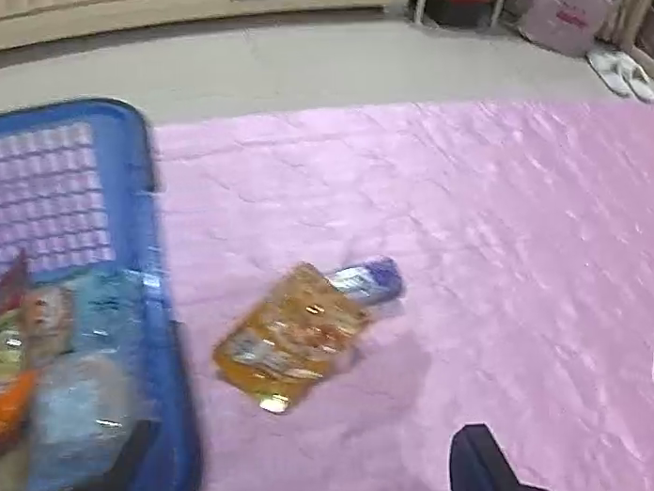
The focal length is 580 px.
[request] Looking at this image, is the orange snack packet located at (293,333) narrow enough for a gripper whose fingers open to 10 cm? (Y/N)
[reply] Y
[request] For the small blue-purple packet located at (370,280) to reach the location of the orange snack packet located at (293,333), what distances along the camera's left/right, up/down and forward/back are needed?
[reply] Left 5.1 cm, then down 3.3 cm, then back 2.6 cm
